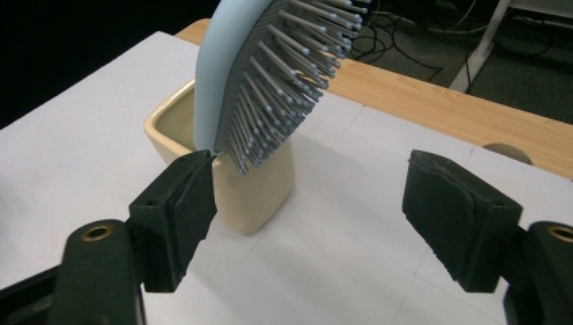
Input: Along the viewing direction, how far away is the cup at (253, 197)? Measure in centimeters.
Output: 21.7 centimeters
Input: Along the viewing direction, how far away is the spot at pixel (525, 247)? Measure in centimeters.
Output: 6.5 centimeters
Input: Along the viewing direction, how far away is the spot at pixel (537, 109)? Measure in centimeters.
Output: 119.6 centimeters
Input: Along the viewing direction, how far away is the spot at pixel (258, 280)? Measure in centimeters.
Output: 23.6 centimeters
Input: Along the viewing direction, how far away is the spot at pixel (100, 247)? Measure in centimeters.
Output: 6.1 centimeters
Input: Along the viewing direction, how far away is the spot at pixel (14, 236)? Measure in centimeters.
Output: 28.9 centimeters
